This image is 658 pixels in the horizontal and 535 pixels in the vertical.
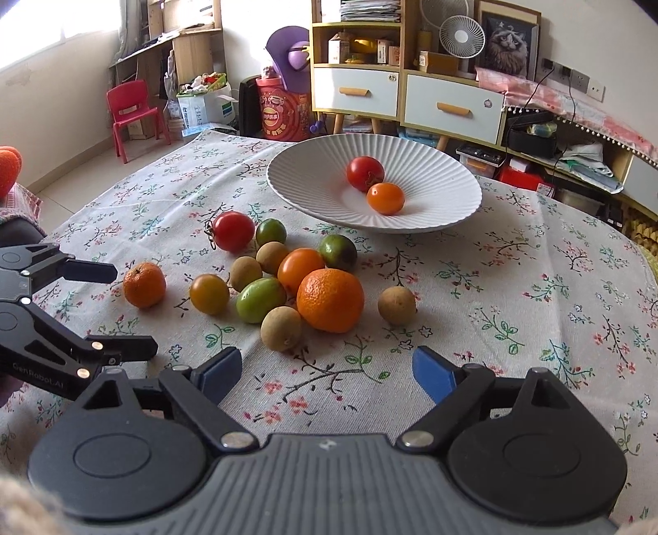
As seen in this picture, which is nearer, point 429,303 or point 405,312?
point 405,312

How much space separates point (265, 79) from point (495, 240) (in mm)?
1372

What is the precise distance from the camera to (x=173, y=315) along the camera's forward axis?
0.685ft

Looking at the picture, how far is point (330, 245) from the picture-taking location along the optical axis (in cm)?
22.3

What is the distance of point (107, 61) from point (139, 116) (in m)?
0.90

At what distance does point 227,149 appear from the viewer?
45.4 cm

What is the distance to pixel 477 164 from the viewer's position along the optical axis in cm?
101.2

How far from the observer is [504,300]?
0.20 m

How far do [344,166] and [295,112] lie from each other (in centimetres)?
117.3

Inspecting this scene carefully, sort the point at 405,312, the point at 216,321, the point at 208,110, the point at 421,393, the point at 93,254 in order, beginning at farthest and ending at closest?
the point at 208,110 → the point at 93,254 → the point at 216,321 → the point at 405,312 → the point at 421,393

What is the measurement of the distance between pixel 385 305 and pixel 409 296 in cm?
1.6

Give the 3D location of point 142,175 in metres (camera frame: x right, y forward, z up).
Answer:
(-0.298, 0.412, 0.169)

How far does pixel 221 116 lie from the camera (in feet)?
4.77

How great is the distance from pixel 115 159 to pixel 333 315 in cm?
212.9

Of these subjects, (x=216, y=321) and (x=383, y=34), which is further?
(x=383, y=34)

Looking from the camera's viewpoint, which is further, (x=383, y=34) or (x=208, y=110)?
(x=208, y=110)

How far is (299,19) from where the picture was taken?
43.58 inches

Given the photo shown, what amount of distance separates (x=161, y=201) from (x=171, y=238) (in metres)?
0.10

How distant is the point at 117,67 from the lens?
1489 millimetres

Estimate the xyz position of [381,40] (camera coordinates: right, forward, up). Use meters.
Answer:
(0.224, 0.954, 0.974)

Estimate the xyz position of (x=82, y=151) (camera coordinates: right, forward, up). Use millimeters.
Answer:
(-1885, 1645, 991)

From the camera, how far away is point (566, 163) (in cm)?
77.2

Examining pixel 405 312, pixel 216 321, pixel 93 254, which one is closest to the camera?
pixel 405 312
